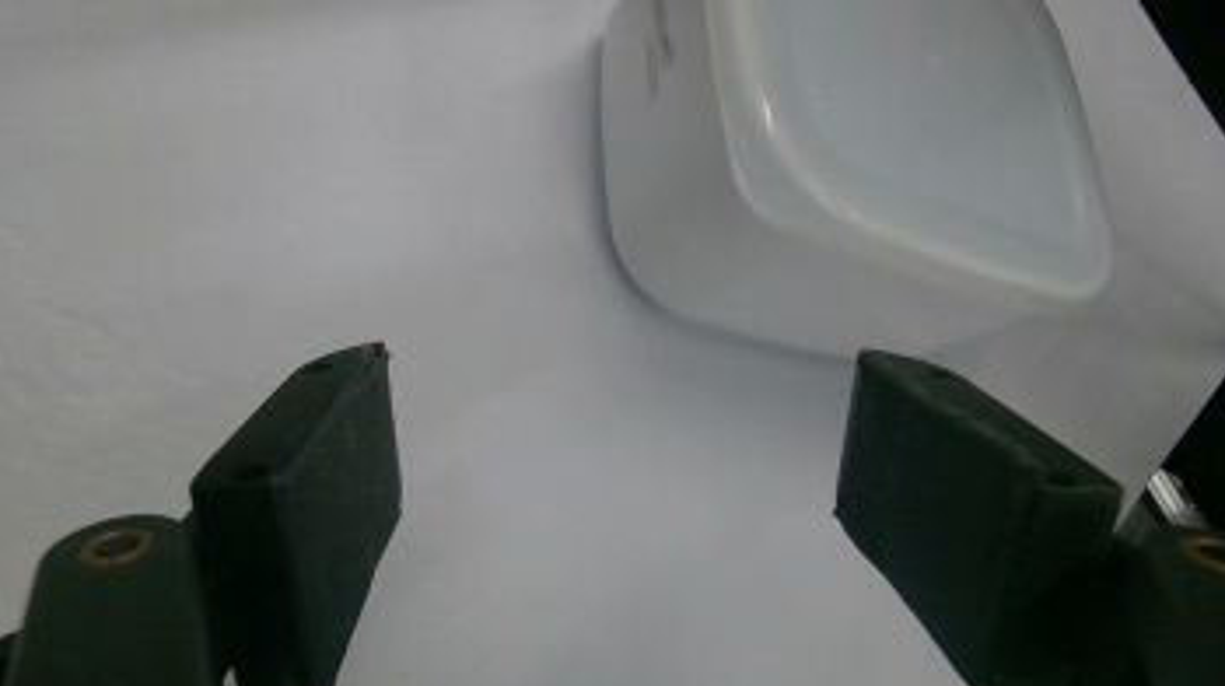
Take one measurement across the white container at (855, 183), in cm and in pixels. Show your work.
Physical span: about 12.7 cm
Edge pixels: (607, 176), (1097, 176)
Span in the image = 1097 - 607 = 490 px
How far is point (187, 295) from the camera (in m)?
0.148
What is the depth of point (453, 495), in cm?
16.1
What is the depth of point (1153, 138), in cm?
39.5
